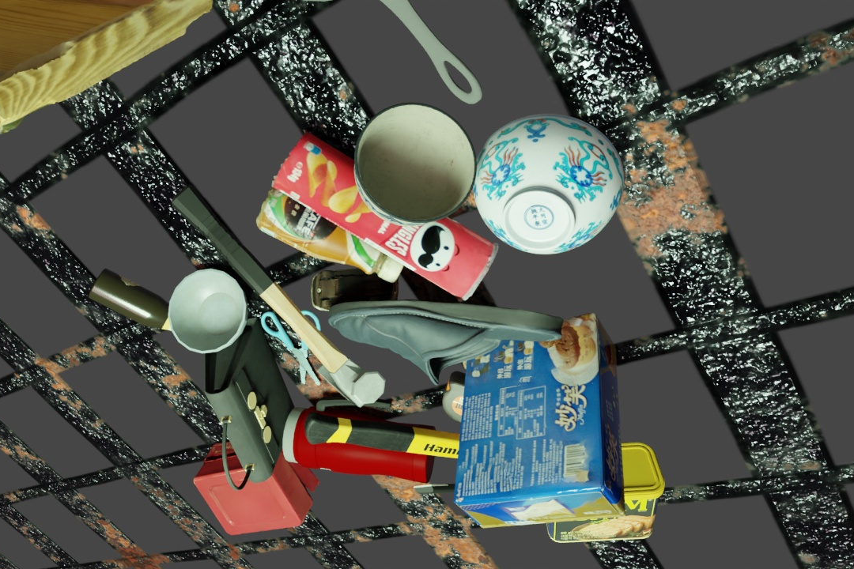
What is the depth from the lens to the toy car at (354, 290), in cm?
84.9
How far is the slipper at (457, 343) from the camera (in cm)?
79.1
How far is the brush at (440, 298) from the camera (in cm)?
85.3
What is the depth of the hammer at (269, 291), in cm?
86.0
